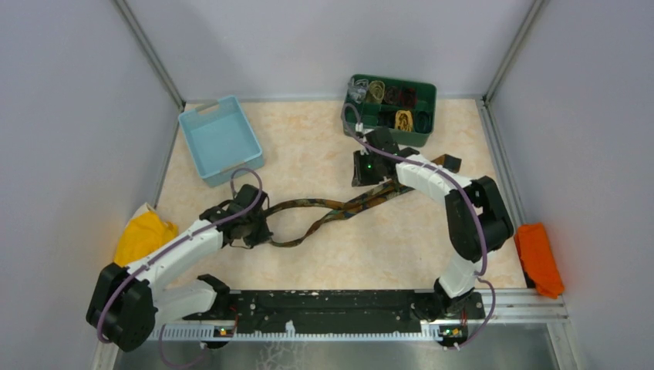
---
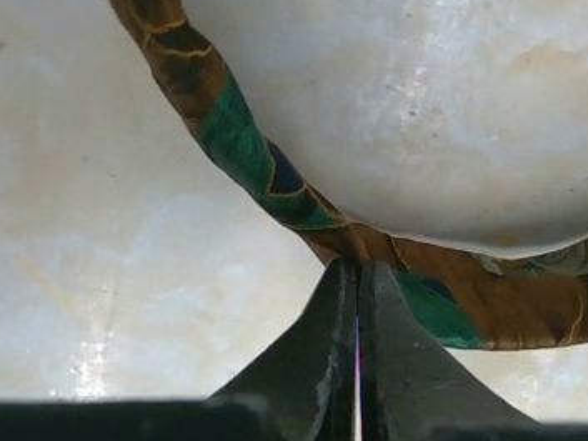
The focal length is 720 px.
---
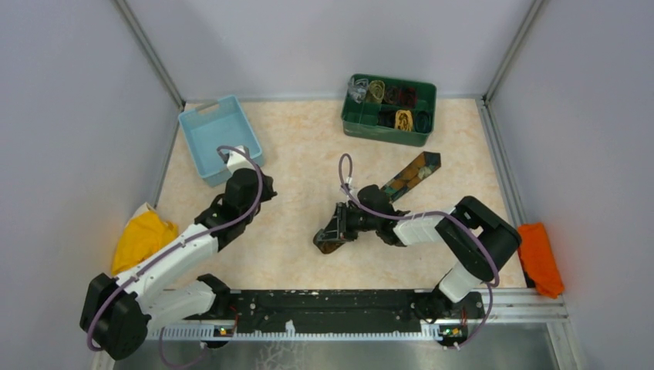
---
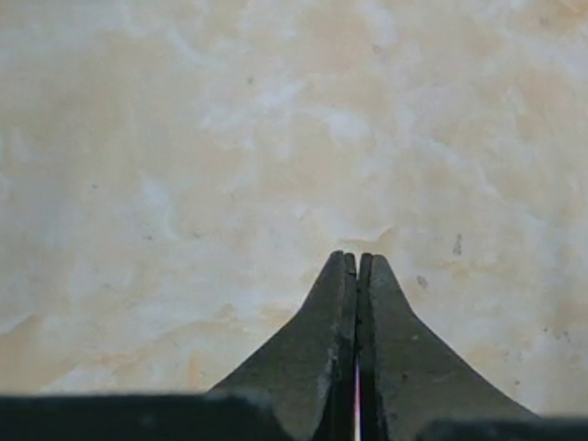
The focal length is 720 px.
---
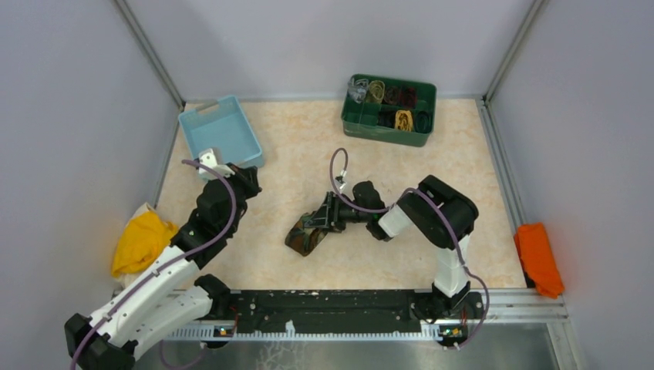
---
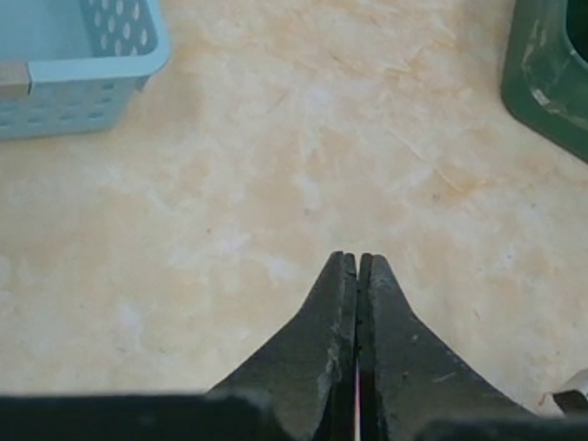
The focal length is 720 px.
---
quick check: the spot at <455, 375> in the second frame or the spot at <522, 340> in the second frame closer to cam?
spot at <455, 375> in the second frame
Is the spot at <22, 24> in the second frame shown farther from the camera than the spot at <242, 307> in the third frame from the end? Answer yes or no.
no
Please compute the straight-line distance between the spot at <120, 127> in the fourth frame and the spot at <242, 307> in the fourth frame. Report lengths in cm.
8.7
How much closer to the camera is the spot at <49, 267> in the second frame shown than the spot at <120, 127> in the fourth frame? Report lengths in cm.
12.2
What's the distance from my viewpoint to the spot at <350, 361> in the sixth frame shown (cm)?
9.5
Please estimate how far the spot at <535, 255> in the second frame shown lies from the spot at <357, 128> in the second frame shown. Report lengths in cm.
6.8
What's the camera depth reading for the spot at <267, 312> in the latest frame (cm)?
40.1
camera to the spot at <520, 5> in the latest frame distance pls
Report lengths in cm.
58.9
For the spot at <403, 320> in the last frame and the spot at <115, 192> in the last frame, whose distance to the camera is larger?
spot at <115, 192> in the last frame
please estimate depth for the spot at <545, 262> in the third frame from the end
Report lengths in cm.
33.7
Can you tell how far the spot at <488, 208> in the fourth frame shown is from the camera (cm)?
33.3
